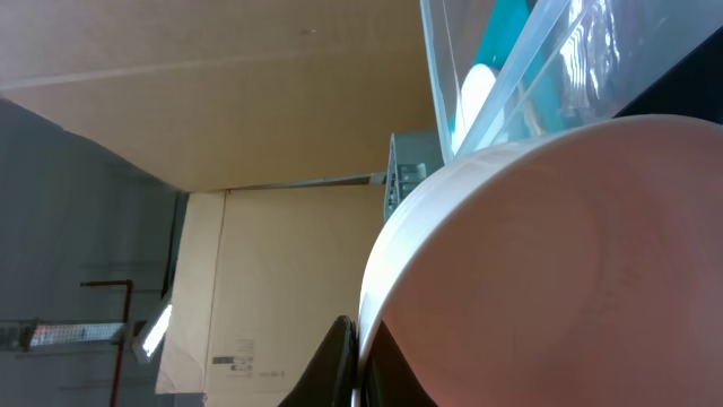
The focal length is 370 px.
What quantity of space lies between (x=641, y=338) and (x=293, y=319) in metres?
1.135

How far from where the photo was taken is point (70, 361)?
7.288 feet

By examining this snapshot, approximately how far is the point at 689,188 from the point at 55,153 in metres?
2.883

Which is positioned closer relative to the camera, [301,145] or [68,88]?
[68,88]

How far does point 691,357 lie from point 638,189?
0.063 metres

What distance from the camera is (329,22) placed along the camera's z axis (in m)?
0.538

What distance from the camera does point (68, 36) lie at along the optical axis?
0.533 m

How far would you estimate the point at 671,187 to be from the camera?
0.353ft

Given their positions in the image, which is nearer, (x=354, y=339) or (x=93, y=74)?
(x=354, y=339)

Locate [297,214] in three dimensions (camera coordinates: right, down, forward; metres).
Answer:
(-0.210, 0.043, 1.271)

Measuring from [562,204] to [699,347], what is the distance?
0.067 meters

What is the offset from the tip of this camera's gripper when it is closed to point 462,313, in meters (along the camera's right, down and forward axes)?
(0.038, 0.006, 0.038)

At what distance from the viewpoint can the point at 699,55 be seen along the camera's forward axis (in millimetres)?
142

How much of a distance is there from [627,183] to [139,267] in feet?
10.180

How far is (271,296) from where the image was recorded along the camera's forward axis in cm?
119.4

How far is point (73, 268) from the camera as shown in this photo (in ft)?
7.470

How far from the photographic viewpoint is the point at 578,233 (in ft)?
0.411

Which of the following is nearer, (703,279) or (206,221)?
(703,279)

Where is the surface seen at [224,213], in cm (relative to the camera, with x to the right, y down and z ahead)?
(-46.6, 3.9, 127.3)

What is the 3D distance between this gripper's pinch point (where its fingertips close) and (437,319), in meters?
0.046

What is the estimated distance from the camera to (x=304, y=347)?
1143 millimetres

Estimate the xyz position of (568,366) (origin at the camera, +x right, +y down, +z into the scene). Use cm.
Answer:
(8.0, 6.3, 13.9)

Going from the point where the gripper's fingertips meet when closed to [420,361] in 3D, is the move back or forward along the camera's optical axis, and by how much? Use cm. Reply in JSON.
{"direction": "forward", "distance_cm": 3.7}

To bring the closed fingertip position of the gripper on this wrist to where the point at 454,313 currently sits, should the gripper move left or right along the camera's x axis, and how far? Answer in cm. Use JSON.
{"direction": "right", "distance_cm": 3.5}

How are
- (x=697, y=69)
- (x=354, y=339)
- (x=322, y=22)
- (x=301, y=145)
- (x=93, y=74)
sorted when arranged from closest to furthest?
(x=354, y=339) → (x=697, y=69) → (x=322, y=22) → (x=93, y=74) → (x=301, y=145)

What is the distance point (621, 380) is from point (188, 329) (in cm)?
127.1

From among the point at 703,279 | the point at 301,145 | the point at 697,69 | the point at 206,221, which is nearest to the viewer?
the point at 703,279
